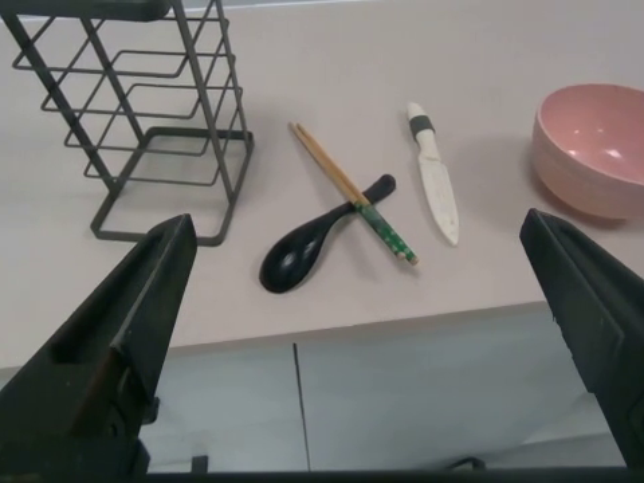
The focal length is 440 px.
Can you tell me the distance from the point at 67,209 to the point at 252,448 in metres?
0.41

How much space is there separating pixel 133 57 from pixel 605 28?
28.06 inches

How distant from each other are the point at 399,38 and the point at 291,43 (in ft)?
0.51

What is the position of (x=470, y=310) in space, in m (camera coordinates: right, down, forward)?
(0.116, 0.054, 0.343)

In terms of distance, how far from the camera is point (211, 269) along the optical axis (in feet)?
1.20

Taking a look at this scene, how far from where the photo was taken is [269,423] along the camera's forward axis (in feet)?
1.76

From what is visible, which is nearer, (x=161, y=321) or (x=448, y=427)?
(x=161, y=321)

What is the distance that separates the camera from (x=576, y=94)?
1.388 ft

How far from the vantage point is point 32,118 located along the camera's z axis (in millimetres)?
510

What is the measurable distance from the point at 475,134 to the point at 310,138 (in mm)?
184

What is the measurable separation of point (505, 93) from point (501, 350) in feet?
1.03

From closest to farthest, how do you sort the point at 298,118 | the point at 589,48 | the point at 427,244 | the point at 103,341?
1. the point at 103,341
2. the point at 427,244
3. the point at 298,118
4. the point at 589,48

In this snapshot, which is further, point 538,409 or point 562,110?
point 538,409

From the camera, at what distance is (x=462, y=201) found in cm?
41.8

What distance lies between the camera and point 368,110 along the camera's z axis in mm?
517

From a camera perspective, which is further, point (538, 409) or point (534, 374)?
point (538, 409)

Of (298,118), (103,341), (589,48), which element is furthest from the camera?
(589,48)

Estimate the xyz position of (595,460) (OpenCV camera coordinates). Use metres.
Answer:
(0.624, 0.501, 0.979)

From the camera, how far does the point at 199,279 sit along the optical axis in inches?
14.13

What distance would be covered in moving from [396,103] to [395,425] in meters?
0.45

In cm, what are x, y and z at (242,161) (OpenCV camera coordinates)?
(-8.0, -8.1, 44.9)

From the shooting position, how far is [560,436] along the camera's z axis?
1.01m

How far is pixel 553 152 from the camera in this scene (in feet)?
1.19
